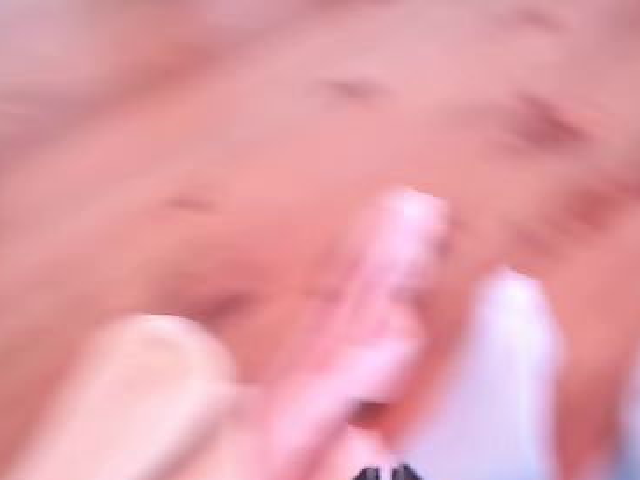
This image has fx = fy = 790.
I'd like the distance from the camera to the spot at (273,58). 22.7 inches
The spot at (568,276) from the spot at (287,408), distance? 6.9 inches
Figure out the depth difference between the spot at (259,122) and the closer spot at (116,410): 7.9 inches
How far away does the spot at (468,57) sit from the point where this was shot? 22.6 inches
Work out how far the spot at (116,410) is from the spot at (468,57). 14.5 inches
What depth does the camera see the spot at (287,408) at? 13.6 inches
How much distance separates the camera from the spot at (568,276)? 16.7 inches
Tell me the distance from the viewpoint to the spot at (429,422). 13.8 inches
